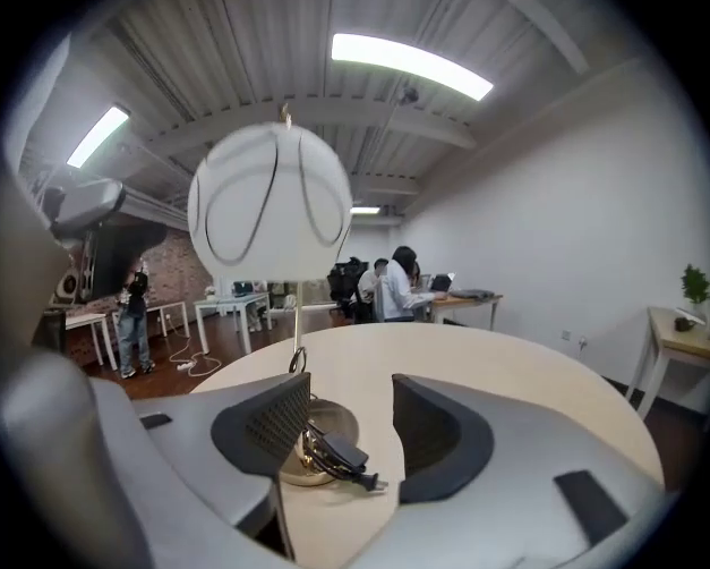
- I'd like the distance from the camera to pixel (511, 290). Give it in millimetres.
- Pixel (511, 290) sits about 1661 millimetres away.
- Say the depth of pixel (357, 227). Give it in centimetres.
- Around 475.8 centimetres.
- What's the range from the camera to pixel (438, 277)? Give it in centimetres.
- 171.2 centimetres, roughly.
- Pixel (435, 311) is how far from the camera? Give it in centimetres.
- Its depth is about 124.4 centimetres.
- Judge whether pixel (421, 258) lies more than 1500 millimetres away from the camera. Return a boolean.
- True
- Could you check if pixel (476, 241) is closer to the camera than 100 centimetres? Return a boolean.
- False
